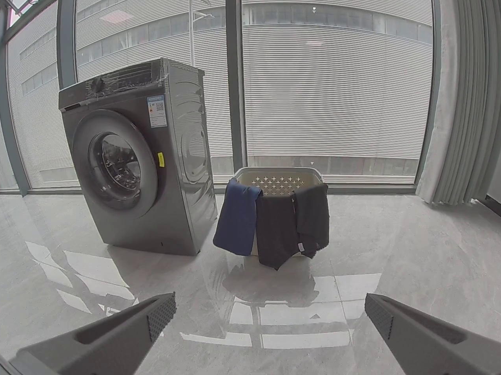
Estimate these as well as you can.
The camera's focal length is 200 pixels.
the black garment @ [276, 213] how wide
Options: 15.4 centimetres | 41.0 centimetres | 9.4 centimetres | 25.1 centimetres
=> 15.4 centimetres
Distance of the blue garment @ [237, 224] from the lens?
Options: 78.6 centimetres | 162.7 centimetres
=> 78.6 centimetres
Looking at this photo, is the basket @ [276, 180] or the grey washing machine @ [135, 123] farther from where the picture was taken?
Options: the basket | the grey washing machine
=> the basket
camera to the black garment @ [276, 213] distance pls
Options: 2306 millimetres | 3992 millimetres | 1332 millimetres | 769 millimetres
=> 769 millimetres
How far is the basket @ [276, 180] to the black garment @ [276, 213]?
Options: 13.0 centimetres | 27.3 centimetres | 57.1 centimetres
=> 27.3 centimetres
